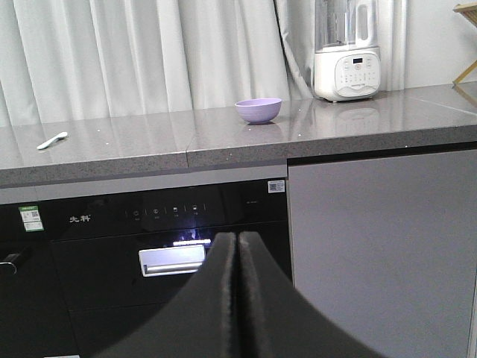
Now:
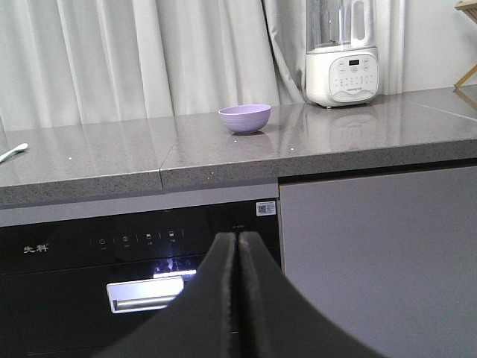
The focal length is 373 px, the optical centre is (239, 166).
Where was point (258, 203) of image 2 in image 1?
[269, 182]
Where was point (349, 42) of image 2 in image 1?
[353, 42]
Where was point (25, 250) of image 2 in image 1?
[71, 220]
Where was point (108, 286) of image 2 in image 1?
[140, 252]
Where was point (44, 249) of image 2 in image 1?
[87, 219]
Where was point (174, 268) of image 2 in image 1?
[196, 238]
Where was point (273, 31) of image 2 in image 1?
[285, 32]
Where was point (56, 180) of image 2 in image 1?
[99, 159]
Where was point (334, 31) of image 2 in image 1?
[340, 32]
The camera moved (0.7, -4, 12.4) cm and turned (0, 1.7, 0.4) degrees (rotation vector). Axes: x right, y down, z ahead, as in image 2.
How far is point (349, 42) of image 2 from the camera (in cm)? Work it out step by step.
Same point in image 1: (353, 42)
Lens distortion: small
With the camera's turn undone = (353, 42) rotated by (0, -1.7, -0.4) degrees = (340, 42)
Parallax in x = 340 - 349 = -9 px, too small to triangulate
Estimated depth ~ 114.4 cm
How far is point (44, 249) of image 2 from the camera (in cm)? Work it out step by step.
Same point in image 1: (87, 219)
Lens distortion: small
With the camera's turn undone = (87, 219) rotated by (0, -1.7, -0.4) degrees = (74, 221)
Parallax in x = 74 - 44 = 30 px
Pixels from centre = 74 - 239 = -165 px
Depth = (focal length * move right - pixels from centre * move ahead) / parallax = (373 * 0.7 - (-165) * 12.4) / 30 = (261.1 - (-2046)) / 30 = 2307.1 / 30 = 76.9 cm
